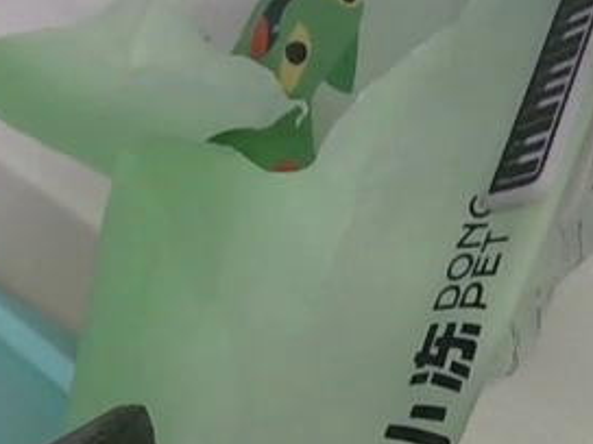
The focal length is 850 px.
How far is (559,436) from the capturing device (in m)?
0.34

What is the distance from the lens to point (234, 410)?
7.99 inches

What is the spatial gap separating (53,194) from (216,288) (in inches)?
9.68

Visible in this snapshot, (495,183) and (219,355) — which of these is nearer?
(495,183)

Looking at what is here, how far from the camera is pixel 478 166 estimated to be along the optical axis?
0.19 meters

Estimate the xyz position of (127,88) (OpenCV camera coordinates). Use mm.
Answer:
(-56, -44, 302)

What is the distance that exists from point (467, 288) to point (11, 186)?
317 millimetres

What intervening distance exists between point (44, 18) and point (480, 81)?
305mm

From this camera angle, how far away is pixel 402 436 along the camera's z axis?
0.18m

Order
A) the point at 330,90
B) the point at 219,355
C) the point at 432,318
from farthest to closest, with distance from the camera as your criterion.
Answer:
the point at 330,90, the point at 219,355, the point at 432,318

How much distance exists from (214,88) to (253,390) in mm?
120

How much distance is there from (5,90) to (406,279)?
17.4cm

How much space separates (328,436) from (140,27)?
0.19 metres

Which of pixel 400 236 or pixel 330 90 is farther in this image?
pixel 330 90

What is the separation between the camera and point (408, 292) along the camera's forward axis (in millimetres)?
190

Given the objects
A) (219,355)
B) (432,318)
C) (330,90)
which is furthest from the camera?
(330,90)

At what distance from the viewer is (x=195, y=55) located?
0.988 feet

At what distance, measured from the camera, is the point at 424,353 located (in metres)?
0.18

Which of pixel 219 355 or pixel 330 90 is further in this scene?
pixel 330 90

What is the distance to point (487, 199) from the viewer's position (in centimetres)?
18.5

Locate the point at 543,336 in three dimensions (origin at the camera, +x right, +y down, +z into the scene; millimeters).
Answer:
(106, 49, 353)

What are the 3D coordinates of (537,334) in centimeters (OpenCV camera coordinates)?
(10.2, 4.7, 34.9)

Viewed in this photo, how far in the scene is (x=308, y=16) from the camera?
0.902 ft
